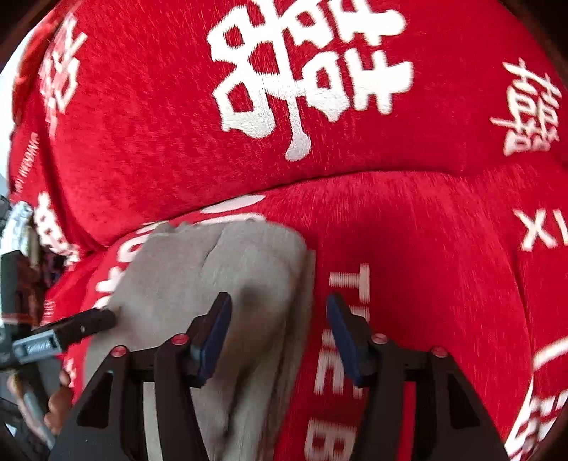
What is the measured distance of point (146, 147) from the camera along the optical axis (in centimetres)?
20.9

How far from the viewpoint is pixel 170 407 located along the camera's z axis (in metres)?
0.04

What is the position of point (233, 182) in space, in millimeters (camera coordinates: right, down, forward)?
(-56, -72, 256)

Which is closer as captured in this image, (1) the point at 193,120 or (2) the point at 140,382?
(2) the point at 140,382

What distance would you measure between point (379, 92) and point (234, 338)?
0.748 feet

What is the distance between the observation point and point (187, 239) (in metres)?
0.21

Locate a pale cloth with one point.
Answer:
(19, 227)

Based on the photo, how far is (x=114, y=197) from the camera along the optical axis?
0.27 m

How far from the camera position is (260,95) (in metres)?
0.16

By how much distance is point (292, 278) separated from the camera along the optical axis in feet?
0.50

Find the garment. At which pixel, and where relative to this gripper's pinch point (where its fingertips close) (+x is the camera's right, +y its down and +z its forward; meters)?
(248, 276), offset (-0.022, -0.012, 0.022)

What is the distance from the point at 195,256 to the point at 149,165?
0.15 meters

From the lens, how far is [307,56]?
135mm

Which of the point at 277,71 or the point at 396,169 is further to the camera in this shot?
the point at 396,169

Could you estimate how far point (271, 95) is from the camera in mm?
163

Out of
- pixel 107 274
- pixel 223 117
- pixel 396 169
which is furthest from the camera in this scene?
pixel 107 274

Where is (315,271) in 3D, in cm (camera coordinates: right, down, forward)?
(3.1, 2.5, 18.4)

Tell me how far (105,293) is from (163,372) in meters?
0.37

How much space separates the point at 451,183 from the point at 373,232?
14.1 cm
